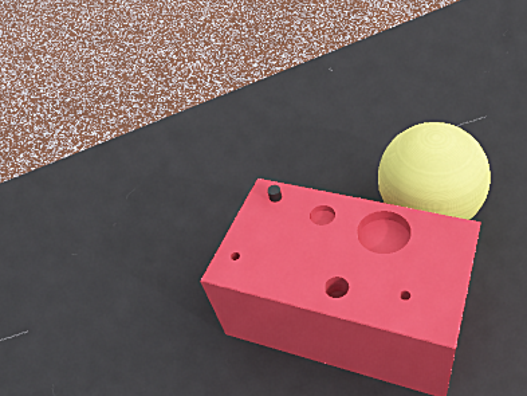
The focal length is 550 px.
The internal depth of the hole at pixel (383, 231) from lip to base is 0.3 inches.
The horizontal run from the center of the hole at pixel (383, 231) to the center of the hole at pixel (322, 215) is 1.4 inches.
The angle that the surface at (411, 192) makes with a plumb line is 27°.
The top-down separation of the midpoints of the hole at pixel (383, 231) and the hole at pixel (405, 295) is 1.5 inches.
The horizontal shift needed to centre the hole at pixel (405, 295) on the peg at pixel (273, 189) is 3.7 inches.
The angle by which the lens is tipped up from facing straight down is 43°.
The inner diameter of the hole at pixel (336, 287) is 0.5 inches.
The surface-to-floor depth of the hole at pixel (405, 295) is 0.2 inches.
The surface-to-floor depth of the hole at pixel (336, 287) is 0.5 inches.
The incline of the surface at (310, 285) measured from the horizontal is 0°.
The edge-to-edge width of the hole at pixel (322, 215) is 0.5 inches.
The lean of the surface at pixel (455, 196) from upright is 25°.
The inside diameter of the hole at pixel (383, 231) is 1.1 inches.
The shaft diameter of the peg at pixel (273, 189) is 0.3 inches.
